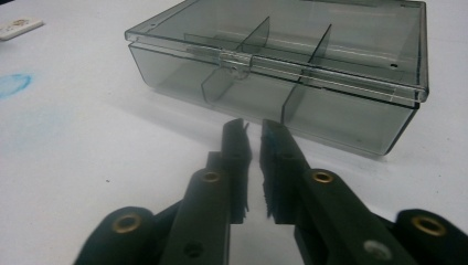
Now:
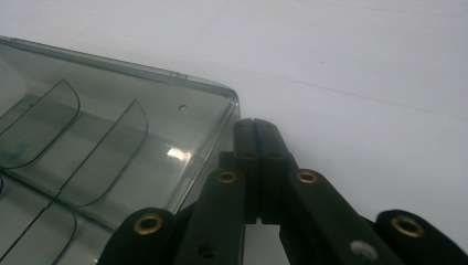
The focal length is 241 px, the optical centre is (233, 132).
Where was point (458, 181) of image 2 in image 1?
out of view
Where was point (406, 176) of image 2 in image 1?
out of view
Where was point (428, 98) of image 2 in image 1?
out of view
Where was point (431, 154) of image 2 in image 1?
out of view
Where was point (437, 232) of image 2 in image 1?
on the gripper
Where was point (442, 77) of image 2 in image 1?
out of view
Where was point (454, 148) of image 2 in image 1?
out of view
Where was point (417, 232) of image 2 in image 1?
on the gripper
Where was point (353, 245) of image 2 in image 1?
on the gripper
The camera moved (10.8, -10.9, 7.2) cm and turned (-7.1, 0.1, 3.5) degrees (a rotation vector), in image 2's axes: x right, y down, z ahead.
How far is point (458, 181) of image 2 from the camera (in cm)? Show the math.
Match in image 1: out of view, so can't triangulate
Depth by eye ~ 11.4 cm
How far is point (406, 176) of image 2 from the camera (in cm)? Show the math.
Match in image 1: out of view, so can't triangulate
Depth by eye ~ 11.8 cm
